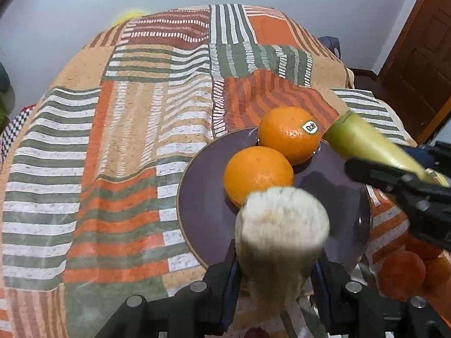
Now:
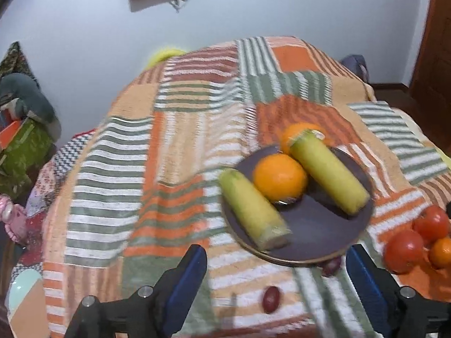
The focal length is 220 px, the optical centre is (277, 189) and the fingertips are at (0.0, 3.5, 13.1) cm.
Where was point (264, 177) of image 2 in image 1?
[239, 176]
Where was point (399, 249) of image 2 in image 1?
[398, 272]
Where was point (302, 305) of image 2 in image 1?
out of view
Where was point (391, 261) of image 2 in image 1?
[388, 286]
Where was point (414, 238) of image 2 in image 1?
[416, 262]
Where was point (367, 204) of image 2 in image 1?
[362, 214]
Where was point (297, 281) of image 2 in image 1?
[283, 318]
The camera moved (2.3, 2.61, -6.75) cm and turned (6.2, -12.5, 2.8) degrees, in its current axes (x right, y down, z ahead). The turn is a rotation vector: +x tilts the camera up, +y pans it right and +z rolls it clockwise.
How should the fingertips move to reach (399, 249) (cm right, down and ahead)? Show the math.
Same point in image 1: (398, 272)
Lens distortion: too large to triangulate
Depth ≈ 19.5 cm
Right of the camera ≈ 12.5 cm
Down from the camera ≈ 6.1 cm
Offset = (right, down, depth) - fingertips = (12.5, 6.1, 19.5) - (0.0, 3.5, 13.1) = (12.5, 2.6, 6.4) cm
Would closing now pinch that exact spot? no
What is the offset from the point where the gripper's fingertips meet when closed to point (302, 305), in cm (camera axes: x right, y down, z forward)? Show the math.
Same point in image 1: out of view, so can't triangulate
Depth ≈ 19.0 cm
Right of the camera ≈ 2.4 cm
Down from the camera ≈ 11.2 cm
Offset = (right, down, depth) - fingertips = (2.4, 11.2, 19.0) - (0.0, 3.5, 13.1) = (2.4, 7.7, 5.9) cm
Would closing now pinch that exact spot? no
